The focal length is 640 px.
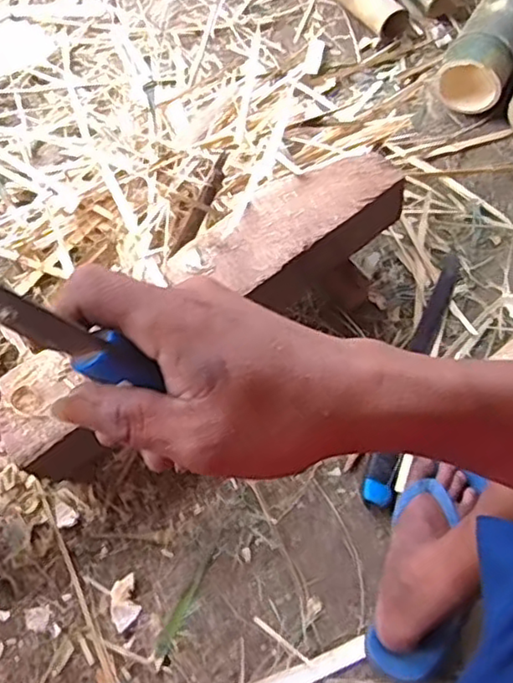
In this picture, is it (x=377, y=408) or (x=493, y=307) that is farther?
(x=493, y=307)

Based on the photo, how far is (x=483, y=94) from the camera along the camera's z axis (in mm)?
1077

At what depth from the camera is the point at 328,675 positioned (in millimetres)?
762

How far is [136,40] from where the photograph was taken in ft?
3.96

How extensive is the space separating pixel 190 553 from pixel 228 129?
634 millimetres

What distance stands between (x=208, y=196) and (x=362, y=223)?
0.731 ft

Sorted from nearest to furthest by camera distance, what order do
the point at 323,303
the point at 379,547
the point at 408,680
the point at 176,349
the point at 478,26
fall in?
the point at 176,349 < the point at 408,680 < the point at 379,547 < the point at 323,303 < the point at 478,26

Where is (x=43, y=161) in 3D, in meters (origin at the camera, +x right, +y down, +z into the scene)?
(-0.347, -0.295, 1.000)

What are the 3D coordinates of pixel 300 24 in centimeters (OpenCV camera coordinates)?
(9.4, -67.9, 129.4)

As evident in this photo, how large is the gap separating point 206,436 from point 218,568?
0.61m

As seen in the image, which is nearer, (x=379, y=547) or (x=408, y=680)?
(x=408, y=680)

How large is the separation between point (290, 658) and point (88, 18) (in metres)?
1.20

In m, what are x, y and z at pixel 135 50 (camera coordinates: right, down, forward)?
(-0.233, -0.560, 1.157)

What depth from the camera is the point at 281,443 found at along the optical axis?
249 mm

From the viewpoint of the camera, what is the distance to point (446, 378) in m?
0.27

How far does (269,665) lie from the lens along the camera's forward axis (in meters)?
0.77

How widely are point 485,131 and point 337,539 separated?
749mm

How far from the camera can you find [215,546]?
81.2cm

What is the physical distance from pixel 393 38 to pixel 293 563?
982mm

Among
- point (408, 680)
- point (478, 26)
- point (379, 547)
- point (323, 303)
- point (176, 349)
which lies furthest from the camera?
point (478, 26)

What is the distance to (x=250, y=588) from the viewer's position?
79.9cm

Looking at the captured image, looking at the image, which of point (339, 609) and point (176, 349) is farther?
point (339, 609)

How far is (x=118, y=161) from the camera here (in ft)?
3.08
